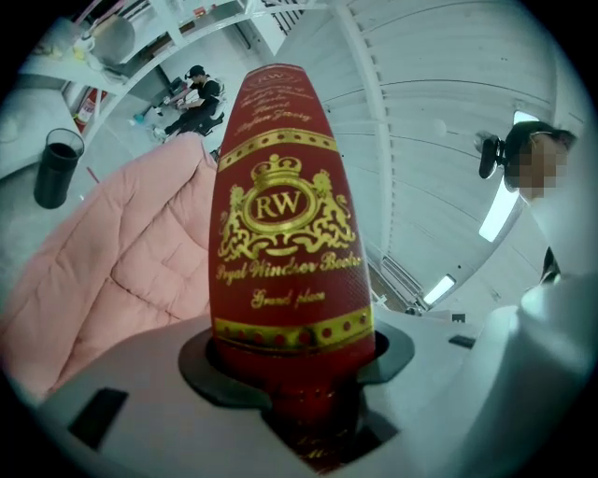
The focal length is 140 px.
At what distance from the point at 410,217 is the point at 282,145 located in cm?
296.6

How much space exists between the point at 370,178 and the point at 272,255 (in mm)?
3194

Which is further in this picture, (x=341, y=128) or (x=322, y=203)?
(x=341, y=128)

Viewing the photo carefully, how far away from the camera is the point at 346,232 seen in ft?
0.210

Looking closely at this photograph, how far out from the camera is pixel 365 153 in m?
2.256

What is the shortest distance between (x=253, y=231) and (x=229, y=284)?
27 mm

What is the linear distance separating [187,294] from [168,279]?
0.086 metres

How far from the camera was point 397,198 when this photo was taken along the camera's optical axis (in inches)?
87.63

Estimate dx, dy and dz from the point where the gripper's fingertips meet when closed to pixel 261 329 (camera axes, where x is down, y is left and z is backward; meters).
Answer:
(-0.014, 0.024, 0.056)

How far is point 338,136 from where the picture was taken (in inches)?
101.17

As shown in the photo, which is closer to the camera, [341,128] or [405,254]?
[341,128]

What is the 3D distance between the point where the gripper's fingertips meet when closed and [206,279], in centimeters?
51.7

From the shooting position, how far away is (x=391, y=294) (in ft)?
11.321

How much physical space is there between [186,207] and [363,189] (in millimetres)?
3455

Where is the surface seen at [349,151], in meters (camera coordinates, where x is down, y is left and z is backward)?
(-1.823, -1.099, -2.613)

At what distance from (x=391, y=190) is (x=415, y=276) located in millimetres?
2313

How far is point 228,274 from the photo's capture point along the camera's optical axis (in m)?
0.061

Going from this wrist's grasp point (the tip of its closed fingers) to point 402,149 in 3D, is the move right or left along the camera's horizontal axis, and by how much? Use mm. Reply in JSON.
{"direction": "right", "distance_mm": 1467}

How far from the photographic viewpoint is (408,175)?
5.595 feet

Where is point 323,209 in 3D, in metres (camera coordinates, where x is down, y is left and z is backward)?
(-0.013, -0.012, -0.063)

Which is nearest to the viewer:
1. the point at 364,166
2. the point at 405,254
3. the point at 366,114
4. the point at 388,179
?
the point at 366,114

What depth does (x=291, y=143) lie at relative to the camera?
0.224 feet

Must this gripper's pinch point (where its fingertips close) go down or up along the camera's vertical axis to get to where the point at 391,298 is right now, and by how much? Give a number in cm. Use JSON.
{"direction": "down", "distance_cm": 165.7}

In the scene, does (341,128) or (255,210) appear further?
(341,128)

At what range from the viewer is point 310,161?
6.9 cm

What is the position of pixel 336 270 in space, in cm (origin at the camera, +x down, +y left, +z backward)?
(1.4, -1.7, -5.9)

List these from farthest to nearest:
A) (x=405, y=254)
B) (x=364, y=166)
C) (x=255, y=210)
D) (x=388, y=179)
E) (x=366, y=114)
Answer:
(x=405, y=254), (x=364, y=166), (x=388, y=179), (x=366, y=114), (x=255, y=210)
